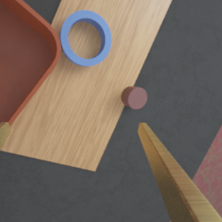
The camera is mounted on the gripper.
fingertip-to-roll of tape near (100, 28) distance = 24.9 centimeters
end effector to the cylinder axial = 20.0 centimeters
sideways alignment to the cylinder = Right: 11.3 centimeters
